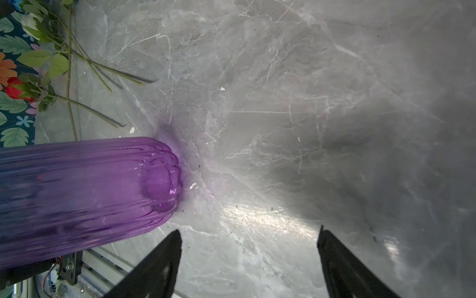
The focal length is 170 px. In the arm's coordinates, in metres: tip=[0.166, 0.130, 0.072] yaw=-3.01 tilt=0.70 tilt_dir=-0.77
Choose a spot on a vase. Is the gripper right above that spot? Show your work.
Vase: at (86, 195)
Where the gripper would land: (280, 209)
Error right in the picture ≈ -0.142 m
Error up in the picture ≈ 0.014 m
Picture right, in the arm's axes = (cos(yaw), sin(yaw)) = (cos(-3.01), sin(-3.01)) = (-0.991, -0.131)
Picture up, in the arm's axes = (-sin(yaw), cos(yaw)) = (0.131, -0.991)
Move = error right × picture right + error up × picture up = -0.142 × (-0.991, -0.131) + 0.014 × (0.131, -0.991) = (0.143, 0.005) m
Target = tip + move = (0.166, 0.130) + (0.143, 0.005) = (0.309, 0.135) m
Distance to move = √(0.143² + 0.005²) = 0.143 m
Lined up (within 0.02 m)? 0.143 ≥ 0.02, so no
